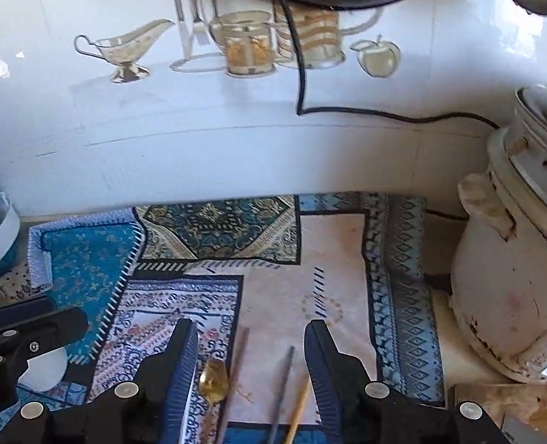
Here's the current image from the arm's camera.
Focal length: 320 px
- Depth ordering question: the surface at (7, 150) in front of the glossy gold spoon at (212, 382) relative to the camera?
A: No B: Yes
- A
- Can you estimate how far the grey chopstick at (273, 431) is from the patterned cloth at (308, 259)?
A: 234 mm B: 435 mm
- A
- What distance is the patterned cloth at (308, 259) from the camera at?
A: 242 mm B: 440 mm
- B
